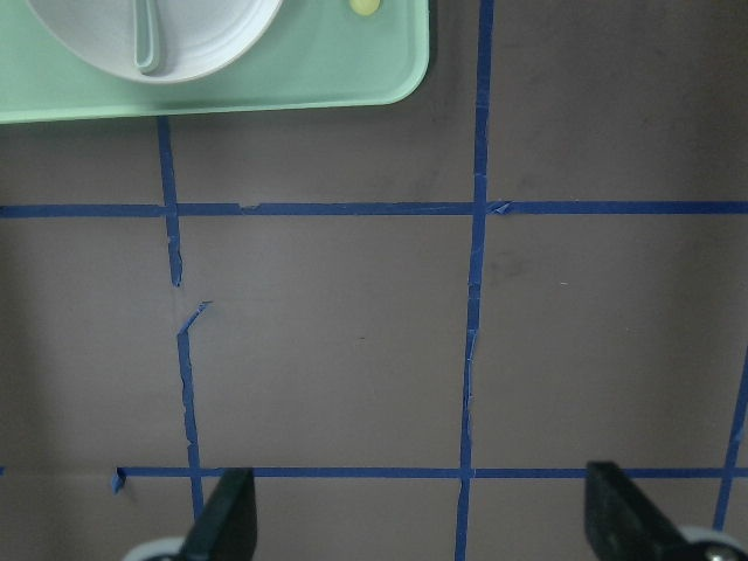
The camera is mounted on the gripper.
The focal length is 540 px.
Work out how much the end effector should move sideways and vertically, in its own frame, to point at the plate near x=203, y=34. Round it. Left 5 in and up 8 in.
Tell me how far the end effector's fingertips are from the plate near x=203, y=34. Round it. 14 in.
